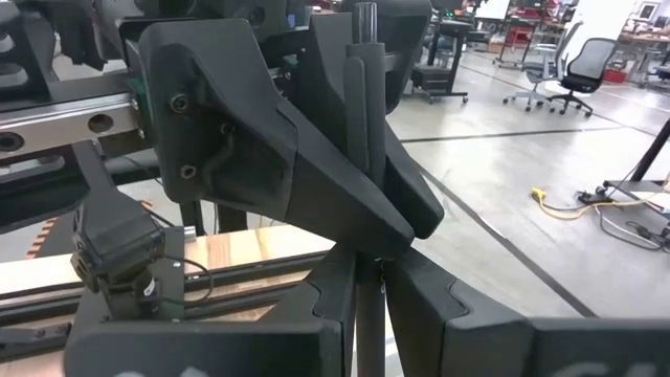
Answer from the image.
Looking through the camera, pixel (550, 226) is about 2.35m away.
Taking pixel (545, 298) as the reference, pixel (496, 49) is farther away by 4.20m.
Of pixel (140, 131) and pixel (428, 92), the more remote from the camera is pixel (428, 92).
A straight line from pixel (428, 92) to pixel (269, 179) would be 5.21m long.
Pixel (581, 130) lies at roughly 4.26m from the camera.
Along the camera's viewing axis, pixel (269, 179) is 0.10m out.
